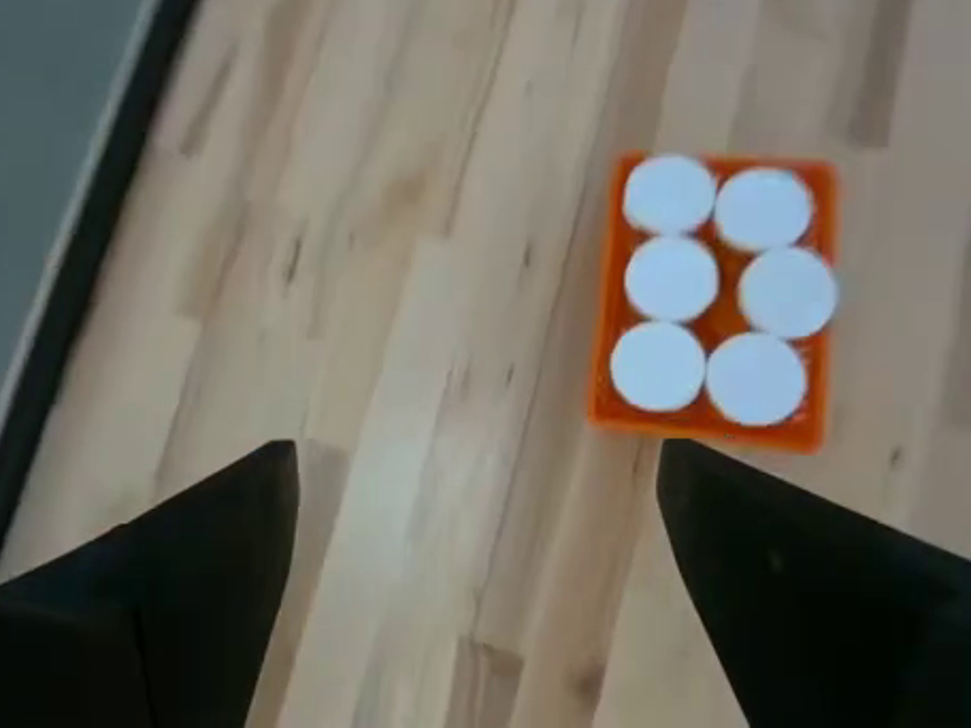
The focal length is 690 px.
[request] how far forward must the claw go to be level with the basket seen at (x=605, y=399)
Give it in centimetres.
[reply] 23.3 cm.
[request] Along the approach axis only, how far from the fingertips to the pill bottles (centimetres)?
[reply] 23.6 cm.
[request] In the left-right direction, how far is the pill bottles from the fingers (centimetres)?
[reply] Right by 13.3 cm.
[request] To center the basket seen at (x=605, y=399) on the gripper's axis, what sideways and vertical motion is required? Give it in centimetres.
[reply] Right by 8.4 cm; down by 9.0 cm.
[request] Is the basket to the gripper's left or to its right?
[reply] Right.
